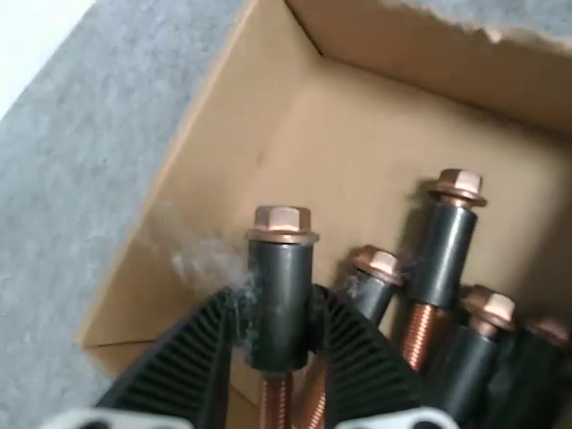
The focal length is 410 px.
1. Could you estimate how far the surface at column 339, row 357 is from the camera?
9.7cm
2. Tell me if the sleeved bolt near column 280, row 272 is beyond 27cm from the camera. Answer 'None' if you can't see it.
no
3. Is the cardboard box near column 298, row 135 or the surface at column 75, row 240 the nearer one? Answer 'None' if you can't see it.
the cardboard box near column 298, row 135
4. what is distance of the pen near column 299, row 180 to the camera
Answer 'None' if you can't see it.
None
